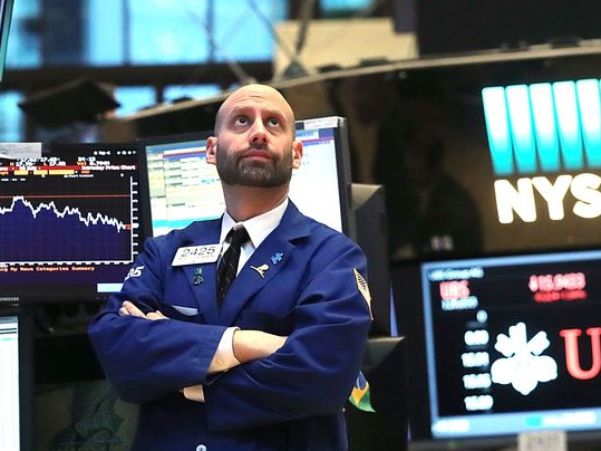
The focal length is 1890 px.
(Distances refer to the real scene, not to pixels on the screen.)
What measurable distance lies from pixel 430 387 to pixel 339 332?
4.47m

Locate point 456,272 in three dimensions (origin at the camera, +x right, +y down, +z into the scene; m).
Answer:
(0.64, 0.19, 7.76)

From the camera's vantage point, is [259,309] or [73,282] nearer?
[259,309]

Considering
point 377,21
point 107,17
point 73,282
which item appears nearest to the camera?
point 73,282

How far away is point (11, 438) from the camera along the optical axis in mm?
4383

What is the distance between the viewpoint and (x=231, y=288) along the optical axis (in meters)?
3.48

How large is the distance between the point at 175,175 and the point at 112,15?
42.9 feet

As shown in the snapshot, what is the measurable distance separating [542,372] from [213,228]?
4241 millimetres

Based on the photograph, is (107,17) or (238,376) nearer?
(238,376)

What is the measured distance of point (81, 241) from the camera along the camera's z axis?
4.57 m

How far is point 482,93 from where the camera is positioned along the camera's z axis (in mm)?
7660

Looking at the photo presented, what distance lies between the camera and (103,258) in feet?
15.0

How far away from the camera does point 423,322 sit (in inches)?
305

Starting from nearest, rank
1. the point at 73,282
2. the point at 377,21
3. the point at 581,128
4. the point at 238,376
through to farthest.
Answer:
the point at 238,376 < the point at 73,282 < the point at 581,128 < the point at 377,21

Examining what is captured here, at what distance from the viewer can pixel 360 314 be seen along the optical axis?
3.36 metres

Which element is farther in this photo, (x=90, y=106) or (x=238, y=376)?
(x=90, y=106)

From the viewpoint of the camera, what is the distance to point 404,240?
776 cm

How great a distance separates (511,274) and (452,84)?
0.81 m

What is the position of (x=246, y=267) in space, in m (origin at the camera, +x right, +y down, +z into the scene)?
(-0.10, 0.08, 3.50)

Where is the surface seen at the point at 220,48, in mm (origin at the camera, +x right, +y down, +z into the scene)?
(-703, -1548, 16519)

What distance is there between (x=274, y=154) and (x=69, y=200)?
1.14 metres

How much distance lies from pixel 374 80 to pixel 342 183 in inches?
125

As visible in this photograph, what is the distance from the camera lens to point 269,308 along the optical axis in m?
3.42
